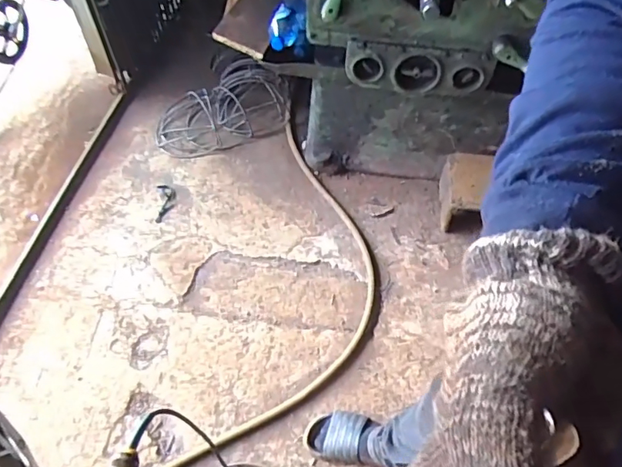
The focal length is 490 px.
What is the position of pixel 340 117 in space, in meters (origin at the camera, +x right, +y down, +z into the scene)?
(0.089, -0.346, 1.470)

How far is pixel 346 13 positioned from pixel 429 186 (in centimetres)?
64.2

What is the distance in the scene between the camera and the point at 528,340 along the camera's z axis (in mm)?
185

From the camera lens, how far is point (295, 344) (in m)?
1.262

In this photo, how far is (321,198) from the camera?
1524 millimetres

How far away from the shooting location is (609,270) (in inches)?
8.69

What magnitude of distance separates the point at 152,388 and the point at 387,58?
0.974 m

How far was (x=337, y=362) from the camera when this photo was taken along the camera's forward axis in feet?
4.006

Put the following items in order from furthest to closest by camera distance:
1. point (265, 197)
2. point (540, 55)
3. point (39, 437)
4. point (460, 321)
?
point (265, 197) > point (39, 437) > point (540, 55) > point (460, 321)

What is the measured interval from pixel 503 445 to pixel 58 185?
64.34 inches

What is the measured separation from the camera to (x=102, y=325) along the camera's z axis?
4.228 feet

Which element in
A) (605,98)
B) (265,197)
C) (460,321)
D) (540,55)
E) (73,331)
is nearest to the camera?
(460,321)

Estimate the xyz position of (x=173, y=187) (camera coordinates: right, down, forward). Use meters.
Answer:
(-0.426, -0.142, 1.524)

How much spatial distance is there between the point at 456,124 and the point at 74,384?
1232 millimetres

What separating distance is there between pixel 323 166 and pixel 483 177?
482mm

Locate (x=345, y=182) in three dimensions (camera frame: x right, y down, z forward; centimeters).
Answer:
(10.8, -16.2, 155.8)

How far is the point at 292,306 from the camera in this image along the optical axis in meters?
1.329

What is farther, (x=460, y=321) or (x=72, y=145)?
(x=72, y=145)

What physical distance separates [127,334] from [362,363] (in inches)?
23.96

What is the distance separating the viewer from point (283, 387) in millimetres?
1197

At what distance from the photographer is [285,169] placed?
1.601 meters

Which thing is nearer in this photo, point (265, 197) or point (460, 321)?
point (460, 321)
